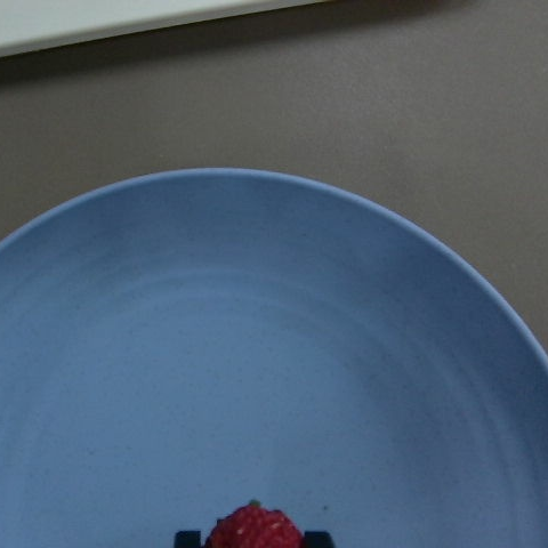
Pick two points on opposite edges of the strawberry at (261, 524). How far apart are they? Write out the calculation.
True span ≈ 2.2 cm
Endpoints: (217, 524), (293, 524)
Apparent span = 293 − 217 = 76 px
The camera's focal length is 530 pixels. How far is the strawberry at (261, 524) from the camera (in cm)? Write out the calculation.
Distance from the camera = focal length × true span / apparent span = 530 × 2.2 / 76 = 15.3 cm
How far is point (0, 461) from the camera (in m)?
0.179
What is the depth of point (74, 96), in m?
0.215
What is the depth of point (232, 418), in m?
0.181
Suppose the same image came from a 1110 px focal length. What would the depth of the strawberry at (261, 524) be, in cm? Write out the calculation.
Distance from the camera = focal length × true span / apparent span = 1110 × 2.2 / 76 = 32.1 cm
